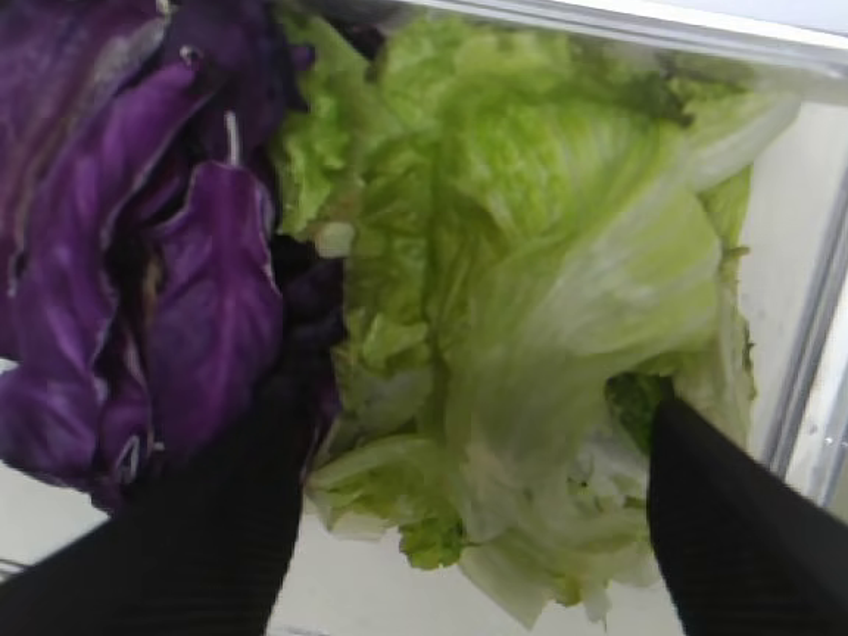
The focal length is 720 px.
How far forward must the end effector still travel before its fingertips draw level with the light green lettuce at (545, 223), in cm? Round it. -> 2 cm.
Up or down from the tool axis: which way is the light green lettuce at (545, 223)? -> Up.
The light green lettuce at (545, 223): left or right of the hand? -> Right.
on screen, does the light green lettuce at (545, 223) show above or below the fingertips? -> Above.
